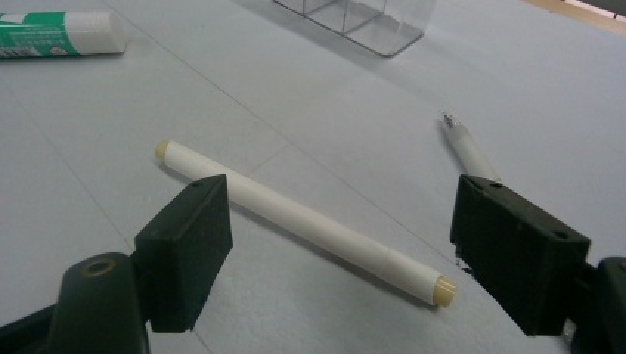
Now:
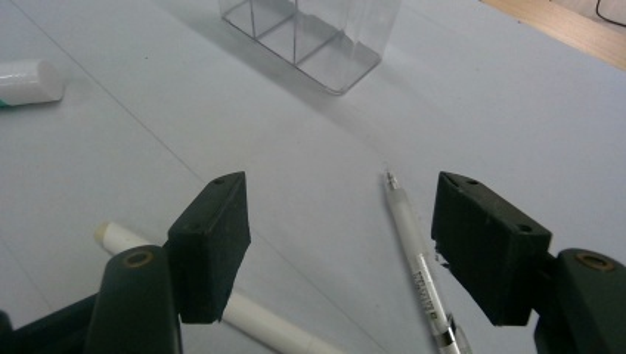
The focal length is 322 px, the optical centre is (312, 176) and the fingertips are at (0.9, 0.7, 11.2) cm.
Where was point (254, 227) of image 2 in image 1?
[314, 159]
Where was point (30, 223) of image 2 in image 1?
[90, 145]
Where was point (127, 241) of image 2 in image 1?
[190, 156]
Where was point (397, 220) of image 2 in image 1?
[460, 153]
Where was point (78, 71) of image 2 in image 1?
[140, 33]
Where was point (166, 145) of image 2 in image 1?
[223, 90]
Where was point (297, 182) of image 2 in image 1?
[354, 123]
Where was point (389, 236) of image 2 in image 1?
[453, 169]
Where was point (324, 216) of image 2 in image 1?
[384, 150]
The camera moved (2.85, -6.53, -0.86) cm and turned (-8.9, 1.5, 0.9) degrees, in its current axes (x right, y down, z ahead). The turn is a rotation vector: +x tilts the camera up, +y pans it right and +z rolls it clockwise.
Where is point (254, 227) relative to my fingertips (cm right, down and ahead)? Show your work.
Match in image 1: (314, 159)
Lens distortion: small
Without the rotation = (314, 159) rotated by (8.9, -1.5, -0.9) degrees = (305, 108)
Parallax in y = 108 − 227 = -119 px
Pixels from centre = 108 − 176 = -68 px
Depth = (focal length × move down − pixels from centre × move ahead) / parallax = (322 × (-6.53) − (-68) × (-0.86)) / (-119) = (-2102.66 − 58.48) / (-119) = -2161.14 / (-119) = 18.2 cm
Right of the camera = (x − centre x) × depth / focal length = (254 − 312) × 18.2 / 322 = -3.3 cm
Down from the camera = (y − centre y) × depth / focal length = (227 − 176) × 18.2 / 322 = 2.9 cm
Offset = (right, down, depth) − fingertips = (-3.3, 2.9, 18.2) − (0.9, 0.7, 11.2) = (-4.2, 2.2, 7.0) cm
Between the fingers? no
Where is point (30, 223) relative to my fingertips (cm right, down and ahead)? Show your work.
Match in image 1: (90, 145)
Lens distortion: small
Without the rotation = (90, 145) rotated by (8.9, -1.5, -0.9) degrees = (70, 96)
Parallax in y = 96 − 223 = -127 px
Pixels from centre = 96 − 176 = -80 px
Depth = (focal length × move down − pixels from centre × move ahead) / parallax = (322 × (-6.53) − (-80) × (-0.86)) / (-127) = (-2102.66 − 68.8) / (-127) = -2171.46 / (-127) = 17.1 cm
Right of the camera = (x − centre x) × depth / focal length = (30 − 312) × 17.1 / 322 = -15.0 cm
Down from the camera = (y − centre y) × depth / focal length = (223 − 176) × 17.1 / 322 = 2.5 cm
Offset = (right, down, depth) − fingertips = (-15.0, 2.5, 17.1) − (0.9, 0.7, 11.2) = (-15.9, 1.8, 5.9) cm
Between the fingers? no
